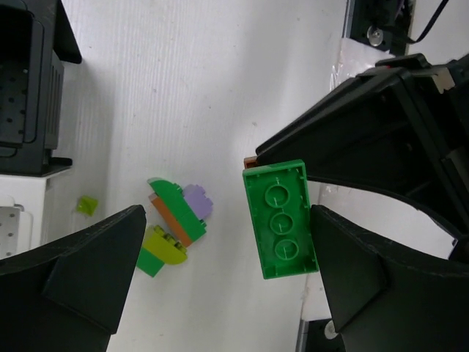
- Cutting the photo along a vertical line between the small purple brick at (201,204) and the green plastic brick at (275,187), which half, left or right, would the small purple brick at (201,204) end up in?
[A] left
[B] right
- [A] left
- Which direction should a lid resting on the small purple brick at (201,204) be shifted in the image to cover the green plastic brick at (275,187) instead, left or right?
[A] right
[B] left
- [A] right
